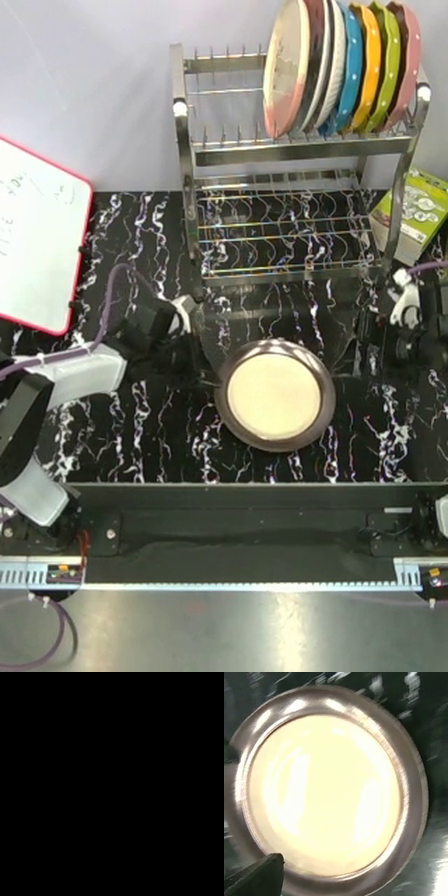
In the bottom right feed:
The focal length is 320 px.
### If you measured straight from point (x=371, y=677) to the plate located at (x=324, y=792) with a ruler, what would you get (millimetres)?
Best guess: 130 mm.

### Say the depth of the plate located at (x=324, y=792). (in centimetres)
It's 34.4 cm away.

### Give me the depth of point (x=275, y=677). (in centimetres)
Looks like 39.2 cm.

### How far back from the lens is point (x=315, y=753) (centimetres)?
Its depth is about 34.3 cm.

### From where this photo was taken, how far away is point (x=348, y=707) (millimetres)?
320 mm.

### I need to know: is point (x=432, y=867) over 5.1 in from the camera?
Yep

